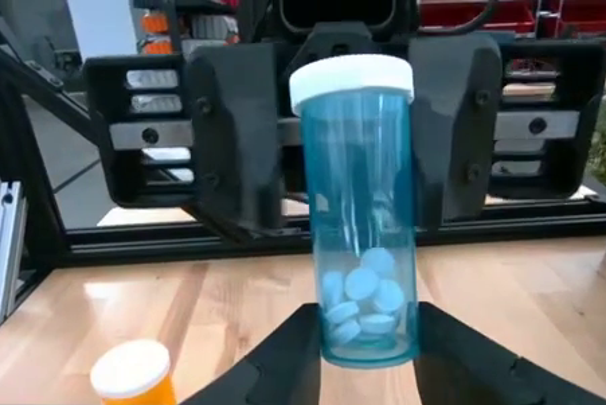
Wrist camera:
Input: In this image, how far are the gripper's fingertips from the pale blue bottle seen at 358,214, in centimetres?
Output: 3 centimetres
